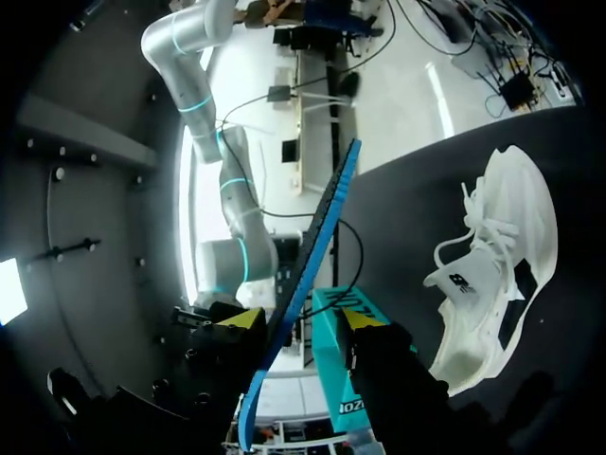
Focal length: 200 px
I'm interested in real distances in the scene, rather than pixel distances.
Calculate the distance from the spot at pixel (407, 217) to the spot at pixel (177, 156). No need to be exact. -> 317 cm
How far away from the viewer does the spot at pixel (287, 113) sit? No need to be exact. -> 293 cm
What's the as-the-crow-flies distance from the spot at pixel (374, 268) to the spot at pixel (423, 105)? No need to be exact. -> 136 cm
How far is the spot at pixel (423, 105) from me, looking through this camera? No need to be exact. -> 106 cm
